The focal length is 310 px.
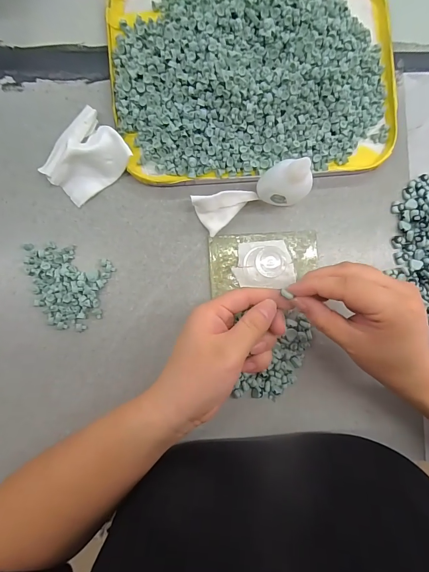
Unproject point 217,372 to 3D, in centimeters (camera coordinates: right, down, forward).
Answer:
(0.2, 6.0, 21.9)

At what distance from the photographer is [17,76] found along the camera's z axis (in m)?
0.307

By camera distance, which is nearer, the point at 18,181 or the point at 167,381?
the point at 167,381

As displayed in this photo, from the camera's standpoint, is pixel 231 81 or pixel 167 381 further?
pixel 231 81

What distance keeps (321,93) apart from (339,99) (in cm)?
1.7

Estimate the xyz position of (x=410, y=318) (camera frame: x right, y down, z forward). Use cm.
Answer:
(13.1, 2.1, 20.9)

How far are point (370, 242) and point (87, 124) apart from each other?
0.302m

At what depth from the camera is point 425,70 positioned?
0.334m

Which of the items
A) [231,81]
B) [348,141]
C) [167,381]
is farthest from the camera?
[348,141]

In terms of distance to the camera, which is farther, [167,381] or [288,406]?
[288,406]

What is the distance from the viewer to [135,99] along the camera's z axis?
0.976ft

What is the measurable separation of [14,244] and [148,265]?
0.128 m

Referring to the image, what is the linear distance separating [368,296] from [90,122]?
0.291 metres

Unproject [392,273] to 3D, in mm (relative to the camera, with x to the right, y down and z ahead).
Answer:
(178, -12, 314)

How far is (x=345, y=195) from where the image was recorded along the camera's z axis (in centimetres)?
31.9

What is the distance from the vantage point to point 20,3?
1.019ft

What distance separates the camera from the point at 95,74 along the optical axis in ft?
1.017

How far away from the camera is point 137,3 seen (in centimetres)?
30.9

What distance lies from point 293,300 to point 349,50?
10.19 inches

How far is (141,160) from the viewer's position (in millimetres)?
302

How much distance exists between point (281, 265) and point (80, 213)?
0.198m

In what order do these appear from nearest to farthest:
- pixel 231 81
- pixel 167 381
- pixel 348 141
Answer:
pixel 167 381
pixel 231 81
pixel 348 141

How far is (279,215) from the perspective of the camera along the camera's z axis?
1.034ft
